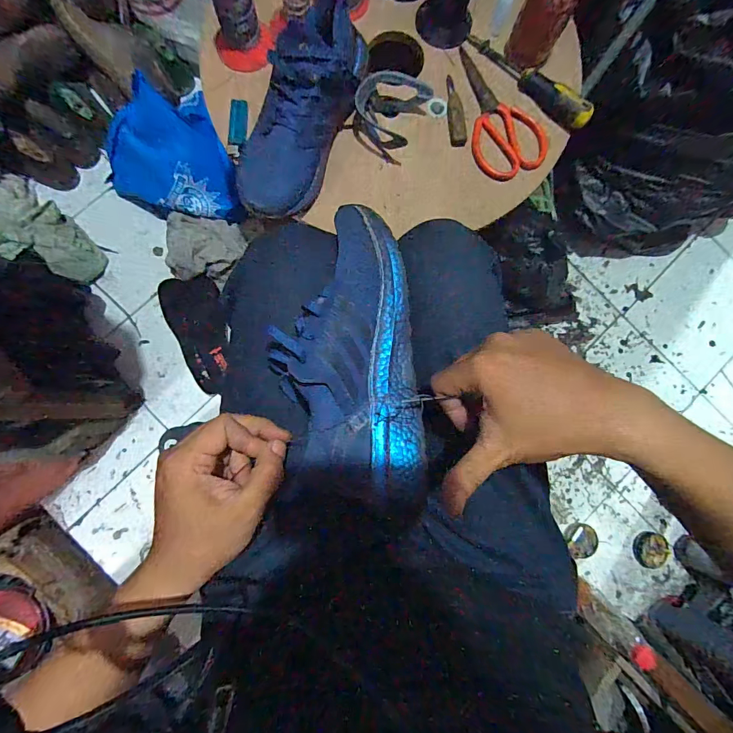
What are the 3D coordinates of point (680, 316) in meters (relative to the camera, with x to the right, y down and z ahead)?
(0.737, -0.118, 0.919)

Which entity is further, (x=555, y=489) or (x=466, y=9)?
(x=555, y=489)

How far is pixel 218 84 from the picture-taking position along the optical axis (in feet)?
1.779

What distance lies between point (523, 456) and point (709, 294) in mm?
996

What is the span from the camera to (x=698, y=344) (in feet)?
2.986

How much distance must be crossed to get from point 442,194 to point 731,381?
87.5 centimetres

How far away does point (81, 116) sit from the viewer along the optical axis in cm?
81.2

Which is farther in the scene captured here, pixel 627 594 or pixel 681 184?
pixel 627 594

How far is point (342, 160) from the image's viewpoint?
548 millimetres

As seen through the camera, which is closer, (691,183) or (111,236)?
(691,183)

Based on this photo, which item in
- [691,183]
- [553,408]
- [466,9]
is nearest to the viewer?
[553,408]

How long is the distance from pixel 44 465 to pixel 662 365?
1.273 m

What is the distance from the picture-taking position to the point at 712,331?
913 mm

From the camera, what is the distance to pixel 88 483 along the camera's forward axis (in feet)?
2.602

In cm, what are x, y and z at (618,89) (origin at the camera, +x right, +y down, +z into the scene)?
(42.8, -47.0, 66.4)

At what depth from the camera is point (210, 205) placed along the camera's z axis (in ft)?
2.621

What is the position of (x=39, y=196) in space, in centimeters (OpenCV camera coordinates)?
(-70.2, -36.5, 84.2)

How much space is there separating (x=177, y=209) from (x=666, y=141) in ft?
3.041

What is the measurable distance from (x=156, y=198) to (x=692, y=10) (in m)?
0.940

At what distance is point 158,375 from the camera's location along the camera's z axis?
83.7 cm

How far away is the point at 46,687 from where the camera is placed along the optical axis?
9.94 inches

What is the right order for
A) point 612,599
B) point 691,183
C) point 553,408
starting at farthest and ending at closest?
1. point 612,599
2. point 691,183
3. point 553,408

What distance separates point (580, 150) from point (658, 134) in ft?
0.417
